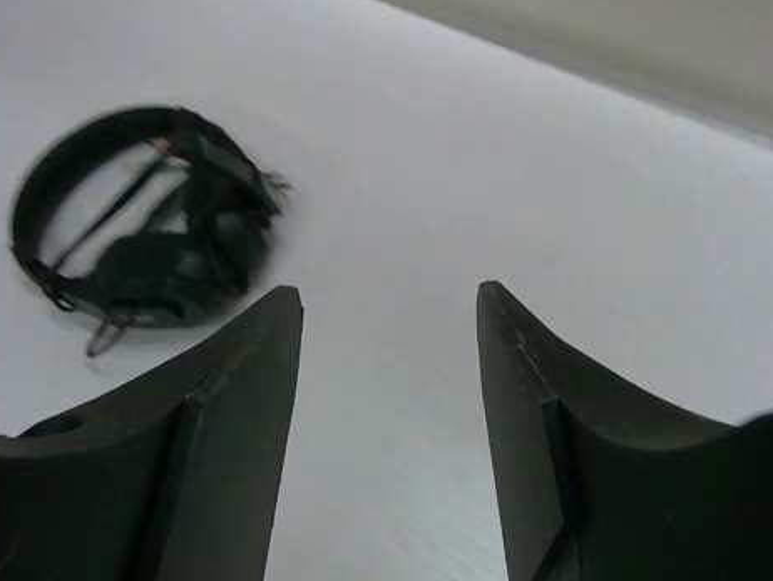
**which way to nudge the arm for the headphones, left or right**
Left

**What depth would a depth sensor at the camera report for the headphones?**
40.2 cm

